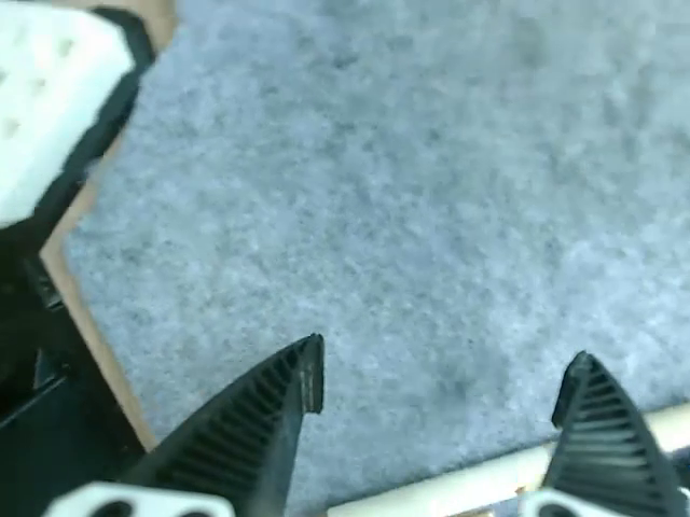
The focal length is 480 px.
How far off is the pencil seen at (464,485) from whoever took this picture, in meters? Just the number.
0.134
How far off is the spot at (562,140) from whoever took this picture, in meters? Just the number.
0.120
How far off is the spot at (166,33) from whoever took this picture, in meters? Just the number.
0.118
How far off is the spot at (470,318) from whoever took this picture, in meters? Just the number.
0.131
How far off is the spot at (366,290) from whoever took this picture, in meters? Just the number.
0.130
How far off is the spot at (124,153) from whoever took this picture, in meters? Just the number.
0.123
